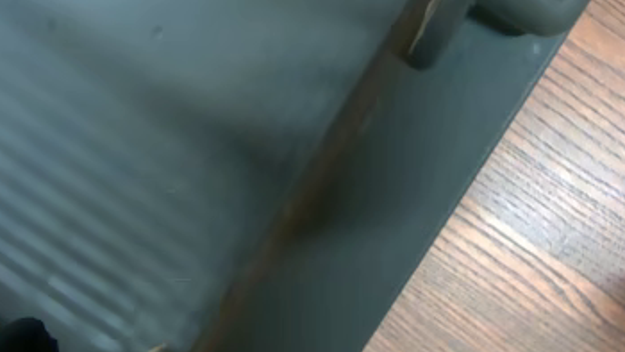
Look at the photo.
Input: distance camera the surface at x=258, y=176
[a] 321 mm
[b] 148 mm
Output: [a] 321 mm
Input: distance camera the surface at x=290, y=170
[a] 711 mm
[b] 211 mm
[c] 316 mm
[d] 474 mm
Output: [c] 316 mm
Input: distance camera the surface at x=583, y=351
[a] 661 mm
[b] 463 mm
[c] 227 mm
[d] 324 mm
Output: [d] 324 mm
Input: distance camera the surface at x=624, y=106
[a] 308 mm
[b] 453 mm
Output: [a] 308 mm
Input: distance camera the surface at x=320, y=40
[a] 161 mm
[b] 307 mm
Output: [b] 307 mm
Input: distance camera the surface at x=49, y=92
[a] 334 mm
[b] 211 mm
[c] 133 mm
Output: [a] 334 mm
